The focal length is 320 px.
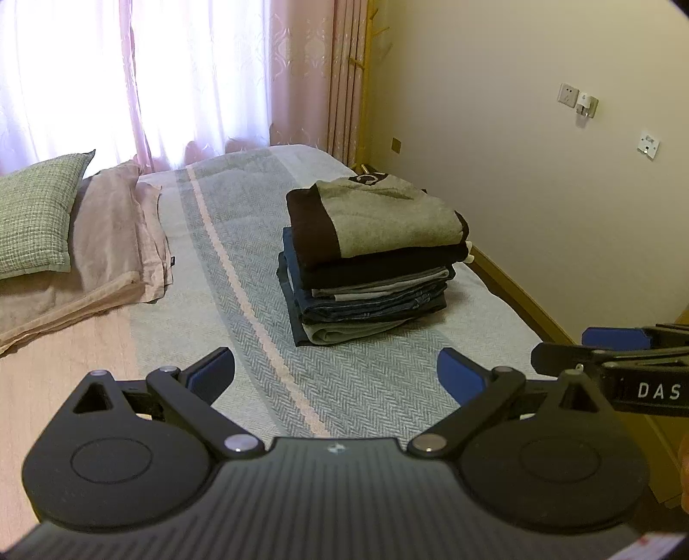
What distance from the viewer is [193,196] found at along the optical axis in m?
0.941

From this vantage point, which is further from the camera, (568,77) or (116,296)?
(568,77)

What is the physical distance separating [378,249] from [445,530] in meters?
0.474

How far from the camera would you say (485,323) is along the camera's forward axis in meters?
0.650

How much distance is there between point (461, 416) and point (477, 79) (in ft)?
5.411

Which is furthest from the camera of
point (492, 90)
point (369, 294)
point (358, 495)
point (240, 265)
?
point (492, 90)

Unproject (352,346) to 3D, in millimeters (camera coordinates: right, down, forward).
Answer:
(22, 125, 598)

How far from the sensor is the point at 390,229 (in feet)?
1.647

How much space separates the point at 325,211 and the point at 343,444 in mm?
480

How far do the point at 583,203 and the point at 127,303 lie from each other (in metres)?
1.597

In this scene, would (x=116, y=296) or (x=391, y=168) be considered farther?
(x=391, y=168)

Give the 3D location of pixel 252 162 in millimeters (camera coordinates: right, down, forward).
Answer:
(-326, -432, 1106)

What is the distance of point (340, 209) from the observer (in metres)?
0.523

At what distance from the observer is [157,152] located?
55.93 inches

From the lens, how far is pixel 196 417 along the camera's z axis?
0.221 feet

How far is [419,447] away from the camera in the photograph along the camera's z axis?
0.061m

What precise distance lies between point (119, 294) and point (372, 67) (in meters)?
1.887

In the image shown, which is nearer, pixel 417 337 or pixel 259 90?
pixel 417 337

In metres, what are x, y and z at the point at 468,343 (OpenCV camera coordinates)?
(0.259, 0.131, 0.610)

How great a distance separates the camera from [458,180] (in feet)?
5.332

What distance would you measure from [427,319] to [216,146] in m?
1.526

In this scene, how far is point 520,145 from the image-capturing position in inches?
47.49

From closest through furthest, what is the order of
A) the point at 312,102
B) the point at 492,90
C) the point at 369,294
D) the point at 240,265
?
1. the point at 369,294
2. the point at 240,265
3. the point at 492,90
4. the point at 312,102
